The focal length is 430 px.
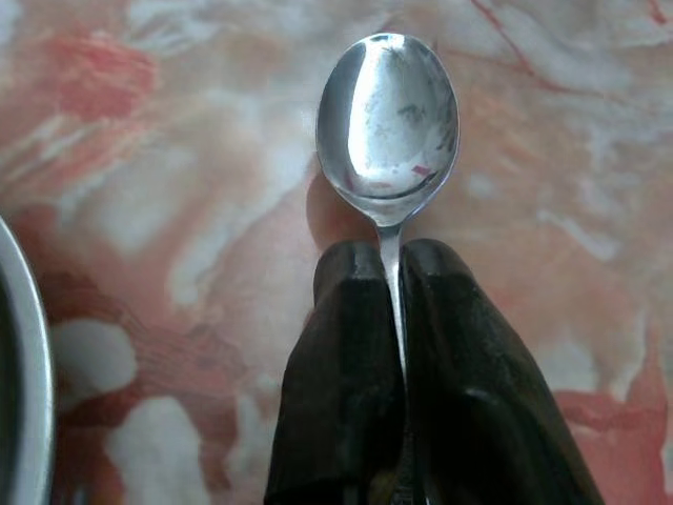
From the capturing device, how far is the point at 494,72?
18.1cm

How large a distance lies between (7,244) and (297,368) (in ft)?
0.259

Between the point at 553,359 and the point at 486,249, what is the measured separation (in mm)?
40

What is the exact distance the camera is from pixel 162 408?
11.3 cm

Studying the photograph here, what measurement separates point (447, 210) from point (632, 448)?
0.292ft

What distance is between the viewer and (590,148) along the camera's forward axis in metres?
0.168

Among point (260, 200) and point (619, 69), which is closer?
point (260, 200)

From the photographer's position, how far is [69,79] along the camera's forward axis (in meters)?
0.158

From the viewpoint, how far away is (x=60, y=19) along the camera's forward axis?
0.169m

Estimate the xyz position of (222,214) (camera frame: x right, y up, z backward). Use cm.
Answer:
(-3.7, 1.1, -13.9)

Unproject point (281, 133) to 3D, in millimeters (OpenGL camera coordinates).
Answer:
(-20, 42, -155)

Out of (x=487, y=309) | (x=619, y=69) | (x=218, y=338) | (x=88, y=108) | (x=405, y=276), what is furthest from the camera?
(x=619, y=69)

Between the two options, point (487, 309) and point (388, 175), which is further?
point (388, 175)

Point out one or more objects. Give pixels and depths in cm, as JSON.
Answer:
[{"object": "metal spoon", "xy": [386, 116], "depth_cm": 12.7}]

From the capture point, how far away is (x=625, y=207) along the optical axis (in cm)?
15.7

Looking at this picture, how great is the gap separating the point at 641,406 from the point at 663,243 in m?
0.062

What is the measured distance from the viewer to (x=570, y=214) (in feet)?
0.504

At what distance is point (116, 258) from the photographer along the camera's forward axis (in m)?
0.132
